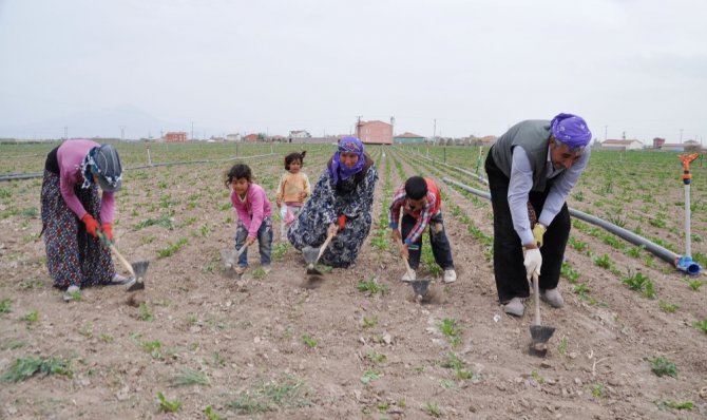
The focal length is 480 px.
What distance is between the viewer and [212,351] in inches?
132

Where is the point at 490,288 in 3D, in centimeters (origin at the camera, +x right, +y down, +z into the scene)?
(134, 77, 475)

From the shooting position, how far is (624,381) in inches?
123

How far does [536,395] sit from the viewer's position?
9.76 ft

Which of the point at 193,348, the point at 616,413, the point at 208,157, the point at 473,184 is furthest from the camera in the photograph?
the point at 208,157

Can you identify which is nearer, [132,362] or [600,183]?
[132,362]

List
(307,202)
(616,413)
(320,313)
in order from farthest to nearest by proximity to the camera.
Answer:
(307,202), (320,313), (616,413)

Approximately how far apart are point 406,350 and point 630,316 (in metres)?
2.08

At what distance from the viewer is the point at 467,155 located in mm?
37094

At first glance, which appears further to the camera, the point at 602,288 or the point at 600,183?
the point at 600,183

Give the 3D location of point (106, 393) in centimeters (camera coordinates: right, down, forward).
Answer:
(-144, 106, 281)

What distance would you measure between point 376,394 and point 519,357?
3.83ft

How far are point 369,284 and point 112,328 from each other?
225 centimetres

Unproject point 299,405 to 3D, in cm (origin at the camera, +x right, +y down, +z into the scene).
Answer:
(-31, 111, 275)

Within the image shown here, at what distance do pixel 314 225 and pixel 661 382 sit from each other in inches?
133

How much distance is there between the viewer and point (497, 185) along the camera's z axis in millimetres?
4211

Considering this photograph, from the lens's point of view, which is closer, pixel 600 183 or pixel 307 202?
pixel 307 202

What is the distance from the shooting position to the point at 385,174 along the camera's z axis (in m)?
18.1

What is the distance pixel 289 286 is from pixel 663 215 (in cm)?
779

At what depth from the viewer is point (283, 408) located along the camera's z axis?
2.71 meters

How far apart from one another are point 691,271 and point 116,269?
6.19 meters

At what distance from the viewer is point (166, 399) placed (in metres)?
2.76

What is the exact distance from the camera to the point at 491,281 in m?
4.99
